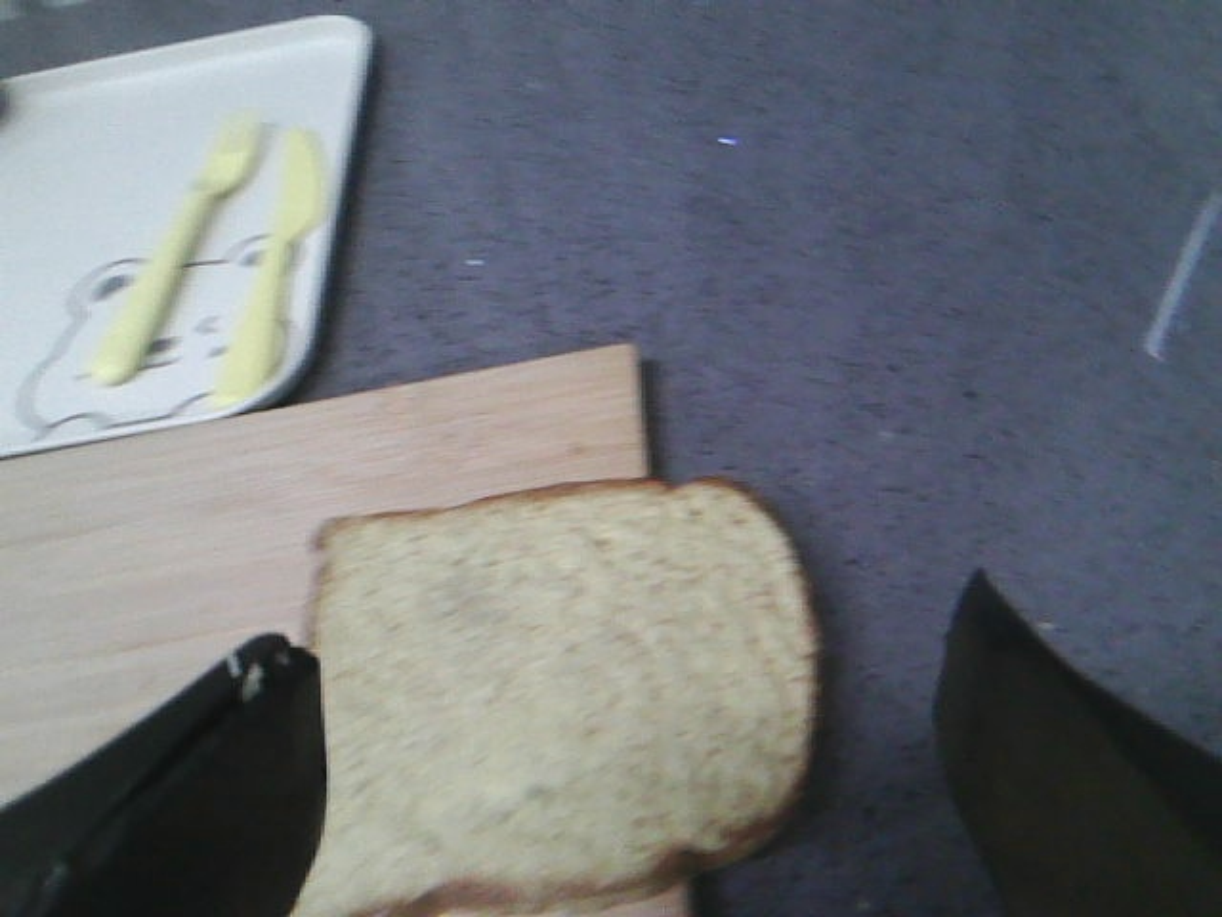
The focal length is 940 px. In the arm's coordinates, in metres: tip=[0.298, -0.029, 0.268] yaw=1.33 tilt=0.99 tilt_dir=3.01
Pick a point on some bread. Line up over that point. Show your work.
Bread: at (569, 669)
Where the gripper would land: (743, 915)
Error right in the image ≈ -0.039 m
Error up in the image ≈ 0.056 m
Image right, in the arm's axes = (cos(yaw), sin(yaw)) = (cos(1.33), sin(1.33)) = (0.238, 0.971)
Image up, in the arm's axes = (-sin(yaw), cos(yaw)) = (-0.971, 0.238)
Move = error right × image right + error up × image up = -0.039 × (0.238, 0.971) + 0.056 × (-0.971, 0.238) = (-0.064, -0.025) m
Target = tip + move = (0.298, -0.029) + (-0.064, -0.025) = (0.234, -0.054) m
Distance to move = √((-0.064)² + (-0.025)²) = 0.069 m
Lined up to begin with (within 0.02 m)? 0.069 ≥ 0.02, so no
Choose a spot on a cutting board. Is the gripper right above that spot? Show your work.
Cutting board: at (155, 549)
Where the gripper would land: (743, 915)
Error right in the image ≈ -0.185 m
Error up in the image ≈ 0.117 m
Image right, in the arm's axes = (cos(yaw), sin(yaw)) = (cos(1.33), sin(1.33)) = (0.238, 0.971)
Image up, in the arm's axes = (-sin(yaw), cos(yaw)) = (-0.971, 0.238)
Move = error right × image right + error up × image up = -0.185 × (0.238, 0.971) + 0.117 × (-0.971, 0.238) = (-0.158, -0.152) m
Target = tip + move = (0.298, -0.029) + (-0.158, -0.152) = (0.140, -0.181) m
Distance to move = √((-0.158)² + (-0.152)²) = 0.219 m
Lined up (within 0.02 m)? 0.219 ≥ 0.02, so no
